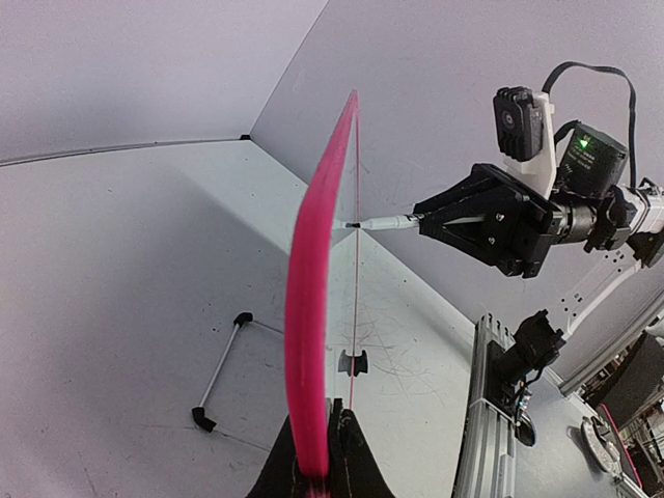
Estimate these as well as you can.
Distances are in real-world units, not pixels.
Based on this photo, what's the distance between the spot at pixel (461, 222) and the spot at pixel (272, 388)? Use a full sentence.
Between the spot at pixel (461, 222) and the spot at pixel (272, 388), the distance is 24.9 centimeters.

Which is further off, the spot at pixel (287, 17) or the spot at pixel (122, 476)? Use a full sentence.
As for the spot at pixel (287, 17) and the spot at pixel (122, 476), the farther away is the spot at pixel (287, 17).

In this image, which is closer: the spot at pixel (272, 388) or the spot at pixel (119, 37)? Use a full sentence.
Of the spot at pixel (272, 388) and the spot at pixel (119, 37), the one in front from the camera's view is the spot at pixel (272, 388).

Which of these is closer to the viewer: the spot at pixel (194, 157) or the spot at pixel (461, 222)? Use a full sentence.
Between the spot at pixel (461, 222) and the spot at pixel (194, 157), the nearer to the camera turns out to be the spot at pixel (461, 222).

